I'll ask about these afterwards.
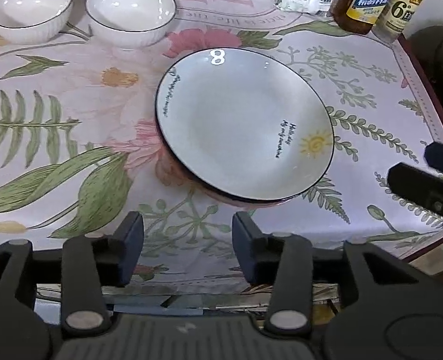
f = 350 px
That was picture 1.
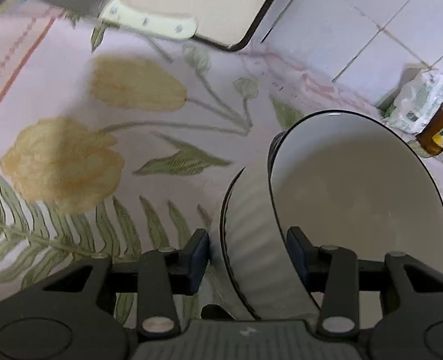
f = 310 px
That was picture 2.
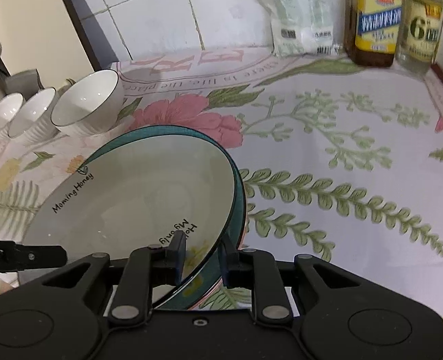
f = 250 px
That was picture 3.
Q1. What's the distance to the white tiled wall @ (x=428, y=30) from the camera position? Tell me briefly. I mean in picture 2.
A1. Estimated at 37.4cm.

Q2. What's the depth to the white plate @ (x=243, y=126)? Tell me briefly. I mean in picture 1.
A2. About 38.8cm from the camera.

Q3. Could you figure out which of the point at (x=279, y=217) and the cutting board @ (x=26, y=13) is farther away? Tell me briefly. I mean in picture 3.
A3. Farther: the cutting board @ (x=26, y=13)

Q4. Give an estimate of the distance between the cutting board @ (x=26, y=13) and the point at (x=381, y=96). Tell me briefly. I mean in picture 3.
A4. 61.7cm

